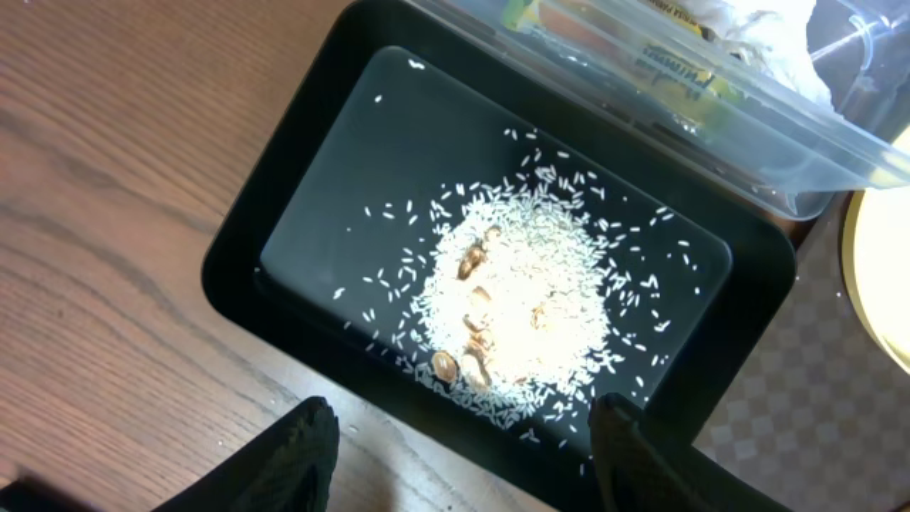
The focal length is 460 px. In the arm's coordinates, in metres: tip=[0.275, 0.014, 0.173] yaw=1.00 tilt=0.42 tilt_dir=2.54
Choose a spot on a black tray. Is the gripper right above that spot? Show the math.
Black tray: pixel (374, 150)
Spot straight below the gripper: (453, 302)
Error right in the image: about -0.047 m
Error up in the image: about 0.090 m
Image right, in the arm's axes = (cos(yaw), sin(yaw)) = (cos(1.00), sin(1.00)) = (0.540, 0.841)
Image up, in the arm's axes = (-sin(yaw), cos(yaw)) = (-0.841, 0.540)
Move = error right * image right + error up * image up = -0.047 * (0.540, 0.841) + 0.090 * (-0.841, 0.540) = (-0.101, 0.009) m
Goal = tip + move = (0.275, 0.014) + (-0.101, 0.009) = (0.174, 0.023) m
Distance to move = sqrt((-0.101)^2 + 0.009^2) = 0.101 m
Lined up (within 0.02 m)? 0.101 >= 0.02, so no
